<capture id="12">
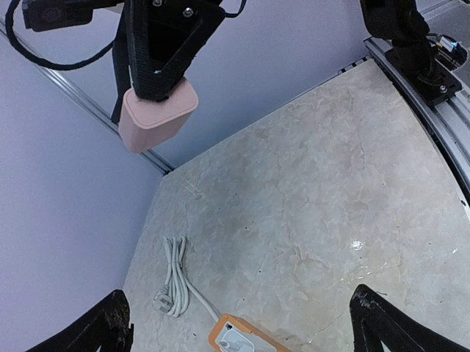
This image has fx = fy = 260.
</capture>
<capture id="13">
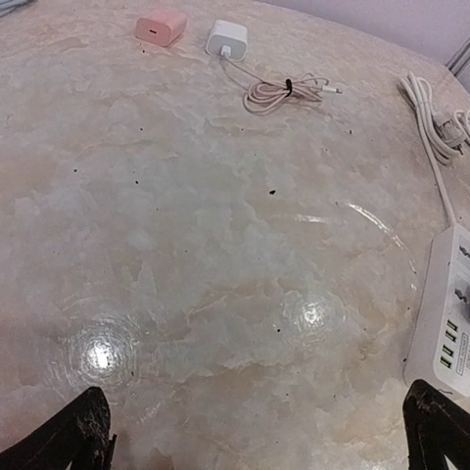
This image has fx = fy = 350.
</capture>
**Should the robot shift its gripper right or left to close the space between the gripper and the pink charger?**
left

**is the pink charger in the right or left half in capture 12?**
left

